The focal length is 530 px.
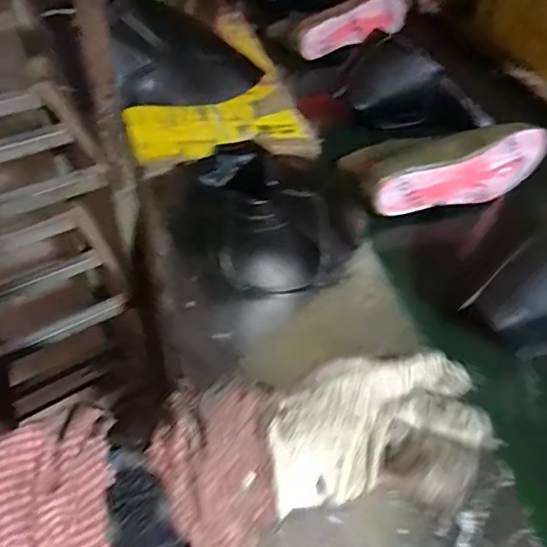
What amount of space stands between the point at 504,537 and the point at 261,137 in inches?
20.62

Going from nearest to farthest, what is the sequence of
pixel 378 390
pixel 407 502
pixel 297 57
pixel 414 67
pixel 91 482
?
1. pixel 91 482
2. pixel 378 390
3. pixel 407 502
4. pixel 414 67
5. pixel 297 57

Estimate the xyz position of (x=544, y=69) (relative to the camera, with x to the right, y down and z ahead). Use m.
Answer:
(0.474, -0.357, 0.899)

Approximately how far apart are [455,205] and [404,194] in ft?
0.26

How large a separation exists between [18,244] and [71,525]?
0.67 meters

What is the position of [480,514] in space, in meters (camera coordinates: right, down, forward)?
(0.153, 0.178, 0.383)

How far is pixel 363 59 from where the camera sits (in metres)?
0.74

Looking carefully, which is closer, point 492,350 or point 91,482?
point 91,482

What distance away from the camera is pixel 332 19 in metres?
0.92

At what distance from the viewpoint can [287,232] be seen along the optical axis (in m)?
0.48

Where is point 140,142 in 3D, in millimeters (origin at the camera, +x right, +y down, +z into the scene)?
(-162, -160, 649)

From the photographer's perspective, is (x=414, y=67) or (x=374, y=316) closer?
(x=374, y=316)

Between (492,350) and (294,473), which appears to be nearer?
(294,473)

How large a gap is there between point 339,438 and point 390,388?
1.75 inches

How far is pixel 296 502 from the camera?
1.015 feet

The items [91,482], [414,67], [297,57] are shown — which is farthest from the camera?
[297,57]

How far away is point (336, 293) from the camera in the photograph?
53.4cm

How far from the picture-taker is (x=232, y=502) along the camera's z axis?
11.19 inches

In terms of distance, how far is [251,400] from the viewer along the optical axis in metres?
0.30

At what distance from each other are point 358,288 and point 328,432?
252 mm

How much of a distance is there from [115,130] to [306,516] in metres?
0.42

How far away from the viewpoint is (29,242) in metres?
0.85

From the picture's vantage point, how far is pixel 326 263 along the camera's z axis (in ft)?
1.71
